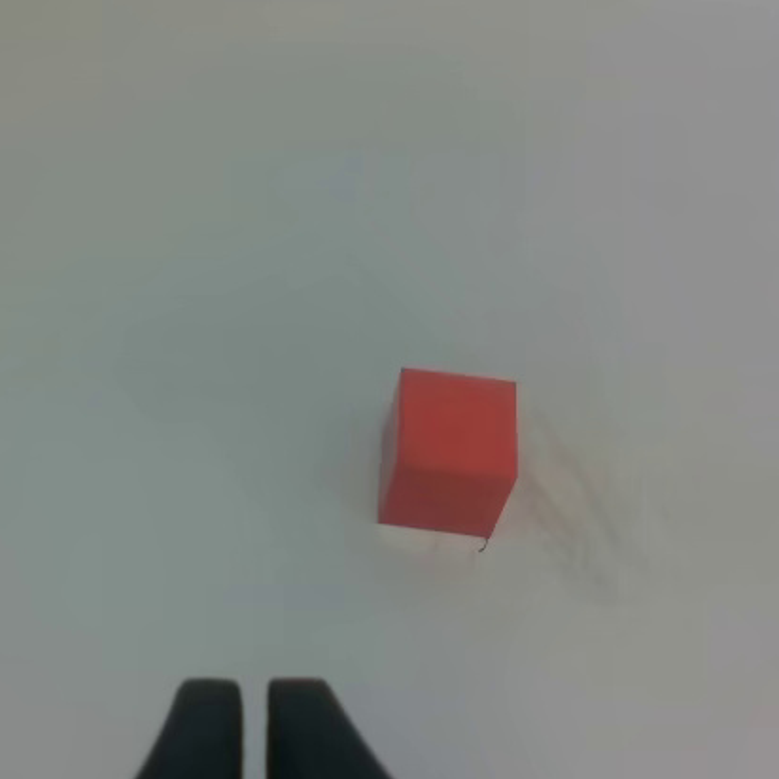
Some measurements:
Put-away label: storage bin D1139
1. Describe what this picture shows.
A red cube sits on a plain greyish surface, with two dark gripper fingertips visible at the bottom edge.
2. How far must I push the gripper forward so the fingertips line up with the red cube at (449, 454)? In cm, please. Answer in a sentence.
Projected onto the approach axis, the distance from the fingertips to the red cube at (449, 454) comes to 22.9 centimetres.
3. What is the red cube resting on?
The red cube is resting on a plain, pale grey surface.
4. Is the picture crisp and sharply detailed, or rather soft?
The picture is rather soft, with smeared detail and muted lighting.
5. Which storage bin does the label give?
Bin D1139
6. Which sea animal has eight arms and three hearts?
An octopus has eight arms and three hearts.
